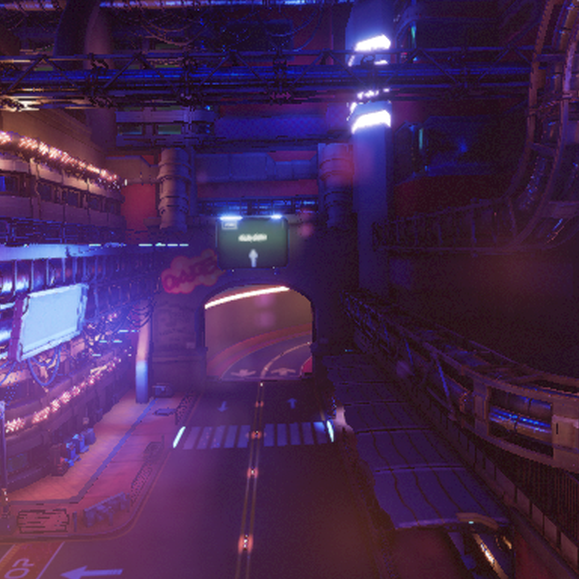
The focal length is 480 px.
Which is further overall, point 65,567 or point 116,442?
point 116,442

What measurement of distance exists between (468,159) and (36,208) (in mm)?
34993

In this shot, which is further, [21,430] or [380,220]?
[380,220]

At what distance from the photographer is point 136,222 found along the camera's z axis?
5297 centimetres

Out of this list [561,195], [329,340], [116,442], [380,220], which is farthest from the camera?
[329,340]

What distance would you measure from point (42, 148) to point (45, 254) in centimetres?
1294

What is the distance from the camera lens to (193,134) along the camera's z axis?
195 feet

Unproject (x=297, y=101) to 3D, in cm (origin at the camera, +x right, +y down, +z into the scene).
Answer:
(48, -1101, 2746)

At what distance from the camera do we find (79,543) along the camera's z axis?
26685 mm

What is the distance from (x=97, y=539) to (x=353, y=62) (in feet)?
155

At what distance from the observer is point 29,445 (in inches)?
1289

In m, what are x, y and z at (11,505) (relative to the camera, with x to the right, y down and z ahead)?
(-17.01, 13.10, 30.35)

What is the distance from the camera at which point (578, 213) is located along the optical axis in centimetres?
1840

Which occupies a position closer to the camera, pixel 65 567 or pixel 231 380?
pixel 65 567

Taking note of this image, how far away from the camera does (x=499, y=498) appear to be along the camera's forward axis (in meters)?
18.7

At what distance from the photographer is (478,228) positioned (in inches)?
971

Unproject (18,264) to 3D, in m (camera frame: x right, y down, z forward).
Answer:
(-12.83, -1.25, 22.78)

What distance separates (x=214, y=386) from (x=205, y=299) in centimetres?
983

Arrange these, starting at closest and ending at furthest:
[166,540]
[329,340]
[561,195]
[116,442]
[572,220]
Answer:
[561,195]
[166,540]
[572,220]
[116,442]
[329,340]

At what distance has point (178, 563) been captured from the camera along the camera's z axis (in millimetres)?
24841

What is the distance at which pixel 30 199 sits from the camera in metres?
32.1

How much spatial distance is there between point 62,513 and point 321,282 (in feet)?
104

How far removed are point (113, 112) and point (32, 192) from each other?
30.4 m
